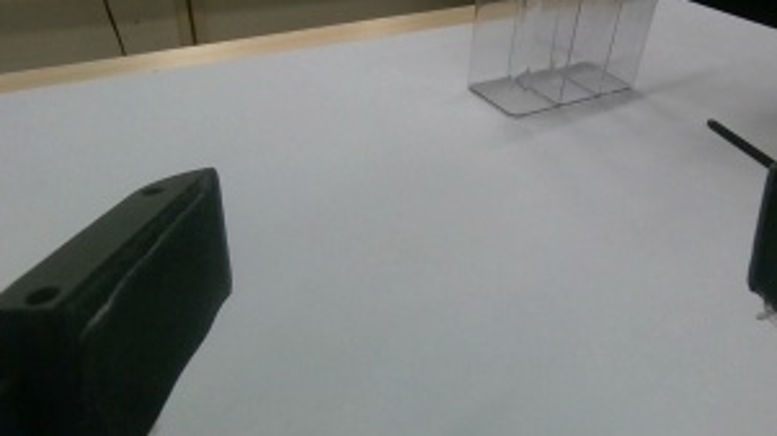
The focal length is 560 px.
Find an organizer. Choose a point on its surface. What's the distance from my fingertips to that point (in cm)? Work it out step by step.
Where the fingertips would meet: pixel (482, 190), depth ≈ 11.4 cm
Organizer: pixel (558, 24), depth ≈ 36.1 cm
Ahead = object depth - fingertip depth = 36.1 - 11.4 = 24.7 cm
Right of the fingertips ≈ 7.0 cm
Down from the fingertips ≈ -9.1 cm
Straight-line distance = √(ahead² + right² + down²) = √(24.7² + 7.0² + (-9.1)²) = 27.2 cm
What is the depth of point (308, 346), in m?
0.21
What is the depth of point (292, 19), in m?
1.62
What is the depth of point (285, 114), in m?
0.37
